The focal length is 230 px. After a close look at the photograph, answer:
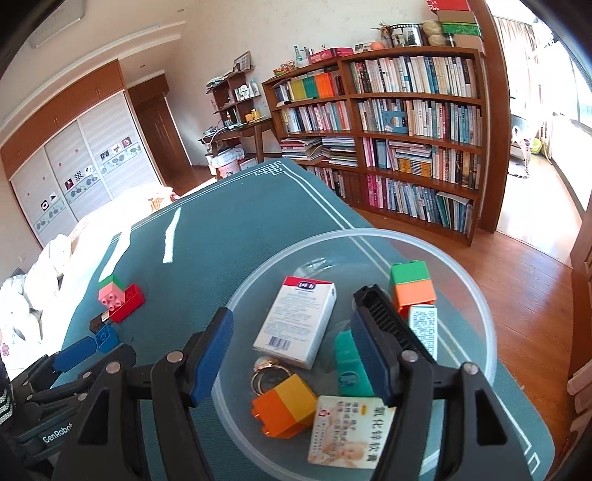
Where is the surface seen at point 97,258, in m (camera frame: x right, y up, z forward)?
(-0.547, -0.015, 0.466)

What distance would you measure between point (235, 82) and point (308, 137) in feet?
3.66

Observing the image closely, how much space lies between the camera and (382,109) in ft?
3.48

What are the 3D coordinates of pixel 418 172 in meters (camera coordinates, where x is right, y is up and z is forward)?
(0.756, 0.479, 1.147)

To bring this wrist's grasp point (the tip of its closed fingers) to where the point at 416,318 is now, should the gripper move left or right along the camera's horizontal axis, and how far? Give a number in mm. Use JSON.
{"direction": "right", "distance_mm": 93}

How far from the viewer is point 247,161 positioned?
2.56 metres

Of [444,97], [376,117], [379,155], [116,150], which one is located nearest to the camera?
[444,97]

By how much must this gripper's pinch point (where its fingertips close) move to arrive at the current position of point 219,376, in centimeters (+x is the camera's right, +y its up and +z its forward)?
(-5.6, -5.8, 2.0)

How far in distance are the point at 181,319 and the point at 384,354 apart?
0.786 ft

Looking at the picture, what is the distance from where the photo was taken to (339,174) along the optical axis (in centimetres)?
160.3

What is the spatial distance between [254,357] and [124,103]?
3.77m

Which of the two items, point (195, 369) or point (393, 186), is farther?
point (393, 186)

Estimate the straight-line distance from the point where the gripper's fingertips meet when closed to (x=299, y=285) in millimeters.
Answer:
75

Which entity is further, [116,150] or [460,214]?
[116,150]

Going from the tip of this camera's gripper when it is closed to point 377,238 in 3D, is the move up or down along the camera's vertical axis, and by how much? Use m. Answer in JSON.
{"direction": "up", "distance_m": 0.051}

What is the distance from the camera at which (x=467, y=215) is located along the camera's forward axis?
3.343 ft

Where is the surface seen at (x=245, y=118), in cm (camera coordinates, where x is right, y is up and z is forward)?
(-49.1, 142.7, 206.8)

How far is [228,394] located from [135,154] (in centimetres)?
361.7

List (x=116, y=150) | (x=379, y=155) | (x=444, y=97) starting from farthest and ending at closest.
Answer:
(x=116, y=150) > (x=379, y=155) > (x=444, y=97)

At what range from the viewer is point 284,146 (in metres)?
1.79

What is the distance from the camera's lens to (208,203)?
1.571 ft

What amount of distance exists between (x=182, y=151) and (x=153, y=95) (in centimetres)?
153.1

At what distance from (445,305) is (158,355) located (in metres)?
0.30

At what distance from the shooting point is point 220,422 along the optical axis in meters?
0.15

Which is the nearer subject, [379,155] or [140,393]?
[140,393]

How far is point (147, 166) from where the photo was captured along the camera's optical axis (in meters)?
2.72

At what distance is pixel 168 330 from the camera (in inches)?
9.21
